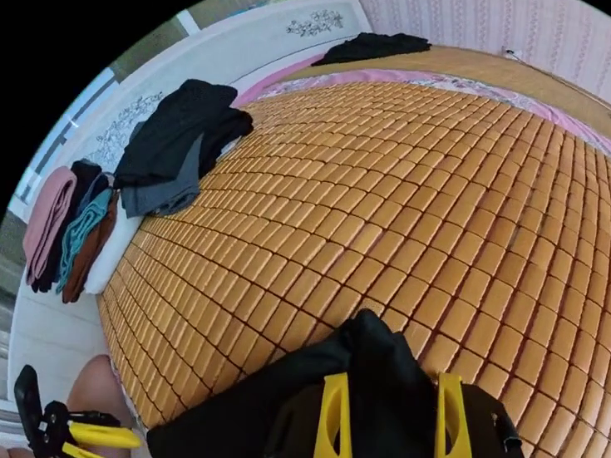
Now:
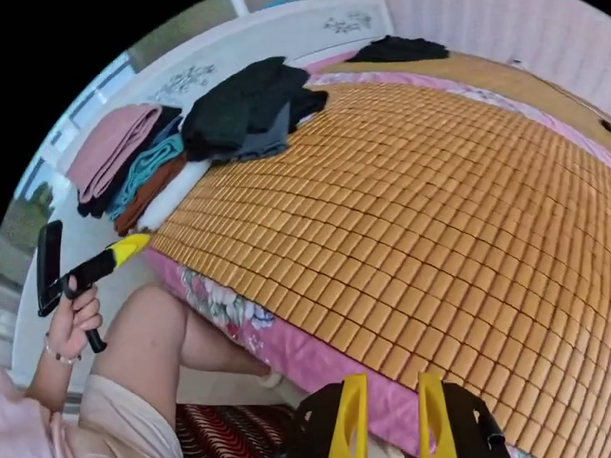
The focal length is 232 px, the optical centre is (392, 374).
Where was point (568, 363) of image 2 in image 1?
out of view
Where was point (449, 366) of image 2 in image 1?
out of view
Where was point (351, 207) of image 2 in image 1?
[222, 303]
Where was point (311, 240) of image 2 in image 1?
[184, 358]
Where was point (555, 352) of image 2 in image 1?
out of view
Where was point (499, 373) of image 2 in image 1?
out of view
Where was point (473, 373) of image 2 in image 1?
out of view
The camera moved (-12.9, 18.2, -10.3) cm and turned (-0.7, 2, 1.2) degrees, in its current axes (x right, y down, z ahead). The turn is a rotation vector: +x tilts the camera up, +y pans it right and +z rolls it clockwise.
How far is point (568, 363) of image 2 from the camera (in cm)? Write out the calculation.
In image 1: out of view, so can't triangulate
Depth ≈ 25.8 cm
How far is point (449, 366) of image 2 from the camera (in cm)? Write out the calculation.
In image 1: out of view, so can't triangulate
Depth ≈ 26.7 cm
